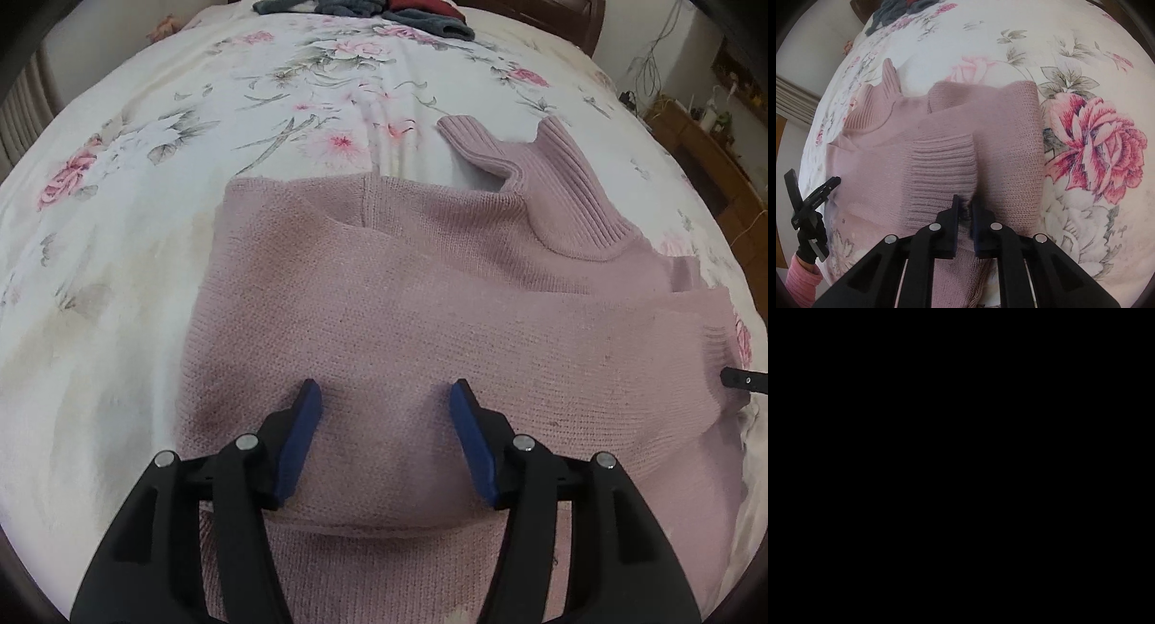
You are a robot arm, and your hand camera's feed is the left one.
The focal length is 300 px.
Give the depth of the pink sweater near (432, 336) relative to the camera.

5.1 in, roughly.

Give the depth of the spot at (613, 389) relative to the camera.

5.1 in, roughly.

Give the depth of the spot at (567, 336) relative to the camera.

5.6 in, roughly.

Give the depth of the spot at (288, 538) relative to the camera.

3.3 in, roughly.

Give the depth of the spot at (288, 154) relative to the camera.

6.7 in, roughly.

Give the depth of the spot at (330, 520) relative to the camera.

3.5 in, roughly.

